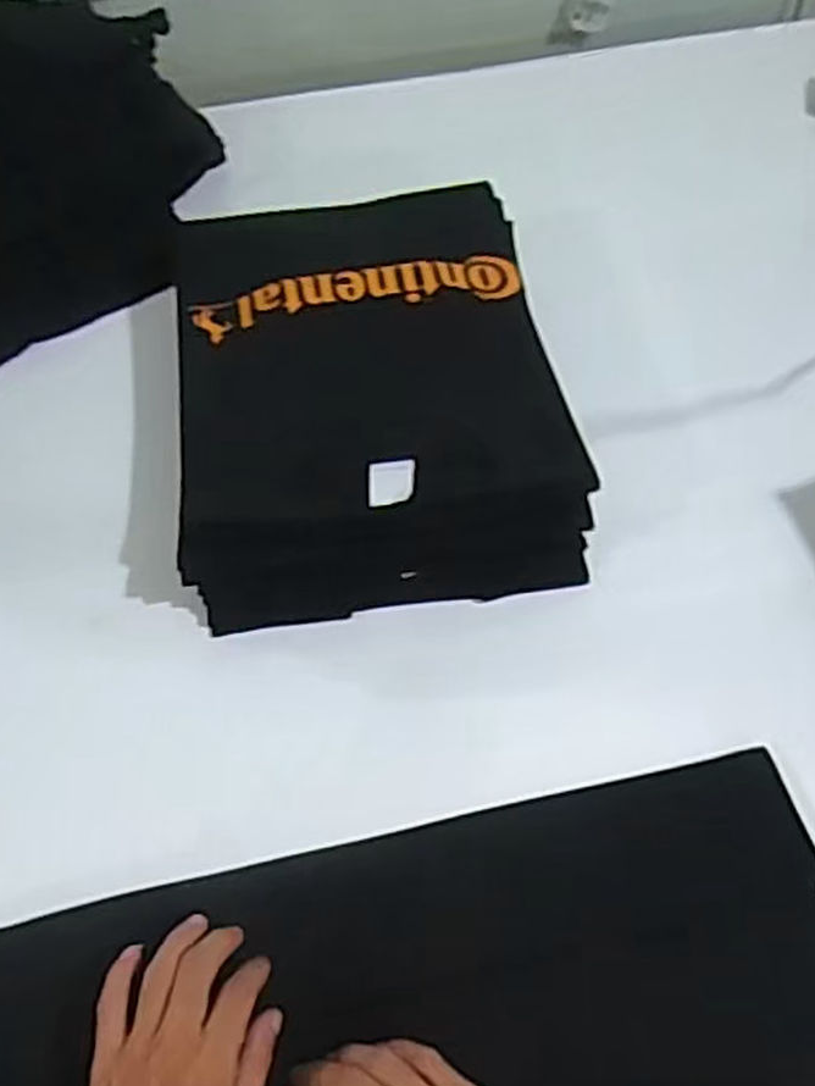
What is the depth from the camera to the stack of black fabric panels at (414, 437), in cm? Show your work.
Edges: (387, 198), (387, 608)
True size across the view ≈ 33.6 cm
Size in the image = 608 - 198 = 410 px
Focal length ≈ 920 px
Depth = focal length · true size / size in the image = 920 · 33.6 / 410 = 75.4 cm
